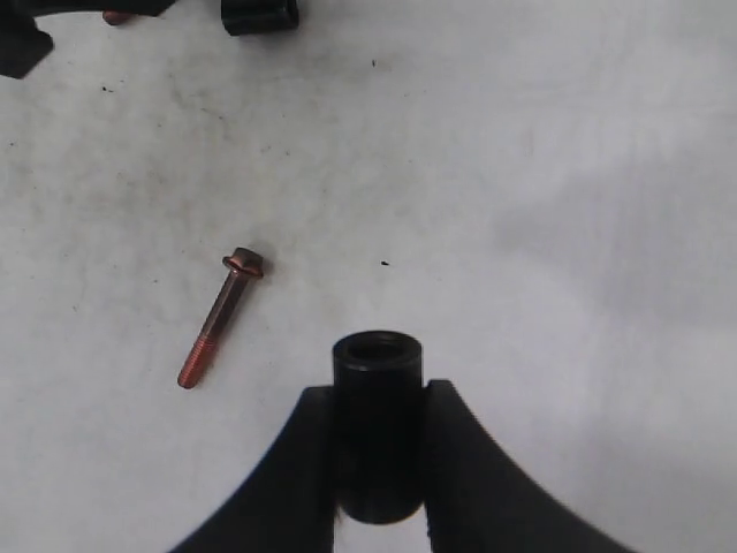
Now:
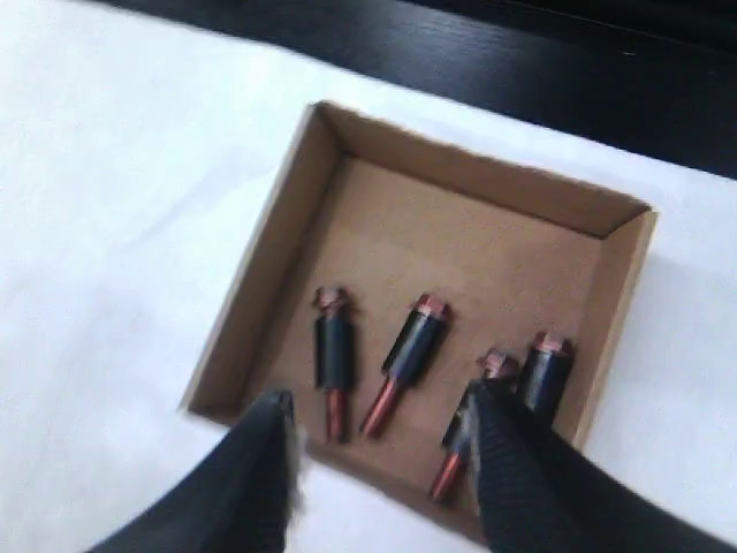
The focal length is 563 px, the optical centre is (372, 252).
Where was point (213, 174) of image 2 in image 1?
out of view
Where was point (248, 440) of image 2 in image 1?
on the gripper
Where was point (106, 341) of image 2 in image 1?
out of view
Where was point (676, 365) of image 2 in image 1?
out of view
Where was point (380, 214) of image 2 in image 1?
out of view
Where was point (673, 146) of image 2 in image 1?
out of view
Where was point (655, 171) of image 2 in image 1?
out of view
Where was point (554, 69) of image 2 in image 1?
out of view
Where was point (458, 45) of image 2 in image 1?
out of view
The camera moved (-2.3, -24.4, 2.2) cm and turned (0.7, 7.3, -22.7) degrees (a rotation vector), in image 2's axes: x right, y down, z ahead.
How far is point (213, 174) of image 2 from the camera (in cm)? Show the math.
In image 1: out of view, so can't triangulate
Depth by eye ≈ 26.8 cm
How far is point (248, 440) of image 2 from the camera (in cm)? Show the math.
In image 1: it moves with the camera, so can't triangulate
Depth by eye ≈ 9.2 cm
